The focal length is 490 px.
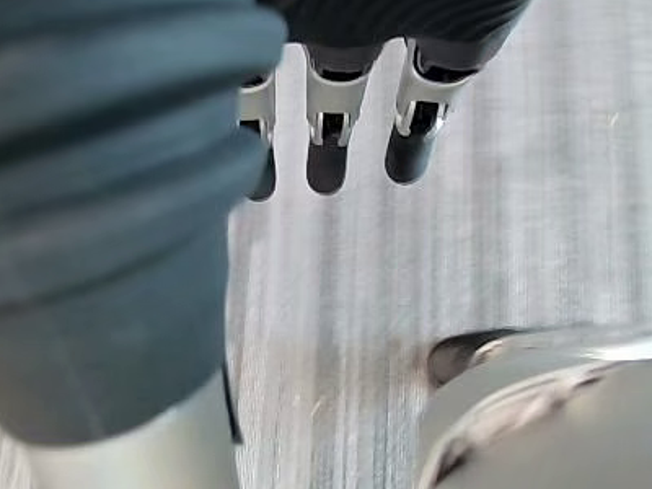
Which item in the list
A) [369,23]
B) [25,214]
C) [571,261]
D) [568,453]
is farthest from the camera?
[571,261]

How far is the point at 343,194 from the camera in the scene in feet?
1.83

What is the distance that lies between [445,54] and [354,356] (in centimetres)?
45.5

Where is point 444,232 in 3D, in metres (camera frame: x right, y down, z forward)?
(0.124, -0.013, 0.538)

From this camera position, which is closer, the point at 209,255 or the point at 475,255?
the point at 209,255

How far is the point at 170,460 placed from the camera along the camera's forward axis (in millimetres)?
65

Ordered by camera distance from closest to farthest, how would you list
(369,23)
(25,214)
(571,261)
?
(25,214), (369,23), (571,261)

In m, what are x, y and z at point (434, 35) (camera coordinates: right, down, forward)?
(0.020, -0.040, 0.094)

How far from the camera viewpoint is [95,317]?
0.05 m

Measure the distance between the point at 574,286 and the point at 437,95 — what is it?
433mm

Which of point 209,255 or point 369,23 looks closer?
point 209,255

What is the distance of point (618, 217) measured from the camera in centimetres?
51.5

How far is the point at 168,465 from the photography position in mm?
65

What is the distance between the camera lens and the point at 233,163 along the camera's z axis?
0.208 ft

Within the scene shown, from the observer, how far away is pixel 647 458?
0.10m

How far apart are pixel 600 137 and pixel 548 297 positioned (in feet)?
0.56

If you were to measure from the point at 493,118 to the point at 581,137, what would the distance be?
8.7 centimetres

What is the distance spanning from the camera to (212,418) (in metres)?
0.07

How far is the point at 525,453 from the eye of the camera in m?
0.16

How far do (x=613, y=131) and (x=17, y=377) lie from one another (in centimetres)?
58.3

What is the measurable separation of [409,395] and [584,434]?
1.421 ft

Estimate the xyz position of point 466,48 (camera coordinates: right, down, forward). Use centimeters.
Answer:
(3.2, -4.4, 11.4)
